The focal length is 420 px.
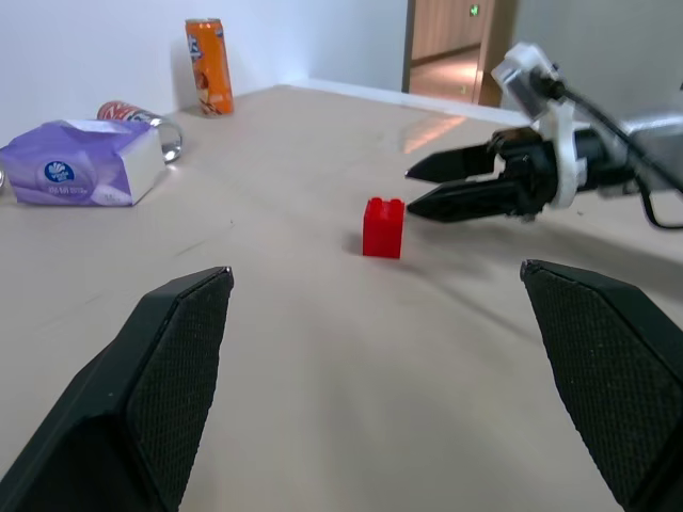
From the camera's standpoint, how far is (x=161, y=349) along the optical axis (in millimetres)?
66

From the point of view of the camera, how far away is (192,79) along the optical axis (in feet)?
2.232

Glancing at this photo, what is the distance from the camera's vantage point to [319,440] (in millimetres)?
206

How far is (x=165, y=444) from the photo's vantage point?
6.5 cm

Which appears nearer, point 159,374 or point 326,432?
point 159,374

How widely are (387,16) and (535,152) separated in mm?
885

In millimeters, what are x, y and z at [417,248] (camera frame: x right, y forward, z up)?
(61, 349, 6)

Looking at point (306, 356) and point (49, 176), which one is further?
point (49, 176)

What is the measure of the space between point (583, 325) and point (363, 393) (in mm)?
167

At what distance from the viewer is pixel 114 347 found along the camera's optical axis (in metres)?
0.065

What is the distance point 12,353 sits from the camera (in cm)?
25.5

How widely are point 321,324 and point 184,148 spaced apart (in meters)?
0.390

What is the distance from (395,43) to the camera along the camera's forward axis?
1080 millimetres

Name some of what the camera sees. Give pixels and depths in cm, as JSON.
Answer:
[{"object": "red cube", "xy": [382, 227], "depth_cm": 31.7}]

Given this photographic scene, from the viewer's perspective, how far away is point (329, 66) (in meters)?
0.918

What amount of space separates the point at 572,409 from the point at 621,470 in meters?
0.015

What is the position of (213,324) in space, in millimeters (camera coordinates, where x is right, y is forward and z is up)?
(-27, 88, -15)

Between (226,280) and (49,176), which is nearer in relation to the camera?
(226,280)
